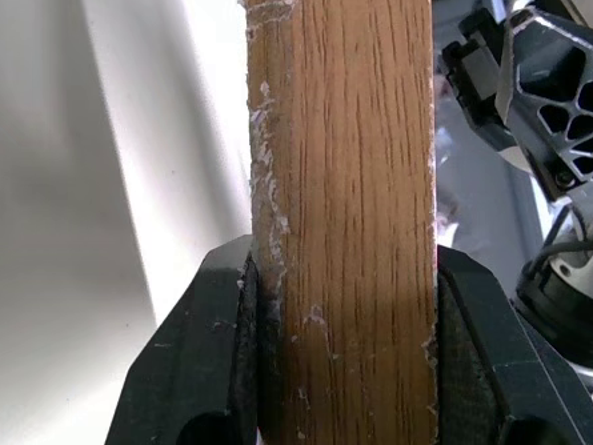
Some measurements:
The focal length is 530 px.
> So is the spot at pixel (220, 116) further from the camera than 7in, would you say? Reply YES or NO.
YES
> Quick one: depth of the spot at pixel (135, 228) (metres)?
0.187m.
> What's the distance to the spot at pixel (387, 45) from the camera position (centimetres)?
Looks like 7.7cm.
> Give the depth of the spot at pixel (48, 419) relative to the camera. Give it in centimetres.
I'd say 13.2cm.
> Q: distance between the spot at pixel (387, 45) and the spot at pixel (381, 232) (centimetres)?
My estimate is 2.7cm.
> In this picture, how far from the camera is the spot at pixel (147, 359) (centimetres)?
Somewhere near 6.6cm.
